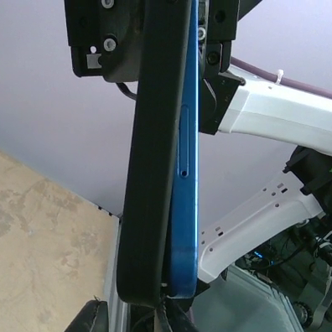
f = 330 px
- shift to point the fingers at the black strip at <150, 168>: 5 millimetres right; 43 millimetres up.
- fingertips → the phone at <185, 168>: 46 millimetres.
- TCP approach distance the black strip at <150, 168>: 10 millimetres.
